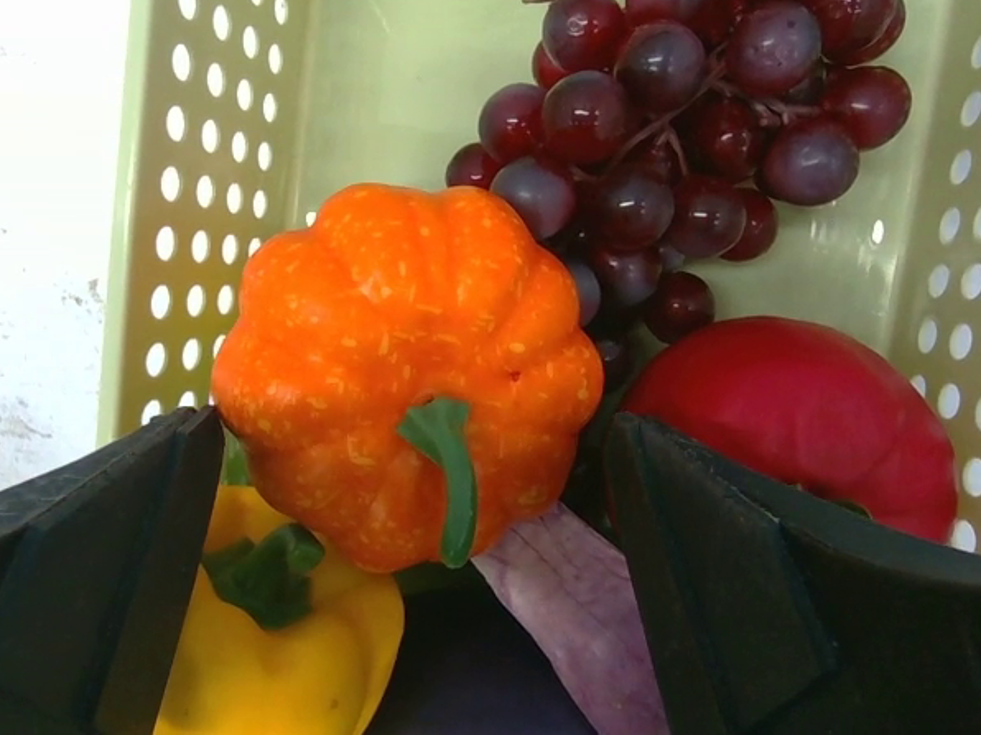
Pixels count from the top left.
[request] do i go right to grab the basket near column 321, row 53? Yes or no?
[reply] no
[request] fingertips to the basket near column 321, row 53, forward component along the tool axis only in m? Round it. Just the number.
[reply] 0.14
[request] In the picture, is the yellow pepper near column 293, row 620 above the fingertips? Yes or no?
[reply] no
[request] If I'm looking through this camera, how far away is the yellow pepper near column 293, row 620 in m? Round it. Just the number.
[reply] 0.14
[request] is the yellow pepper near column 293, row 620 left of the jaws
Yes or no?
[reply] yes
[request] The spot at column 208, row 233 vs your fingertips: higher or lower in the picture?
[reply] higher
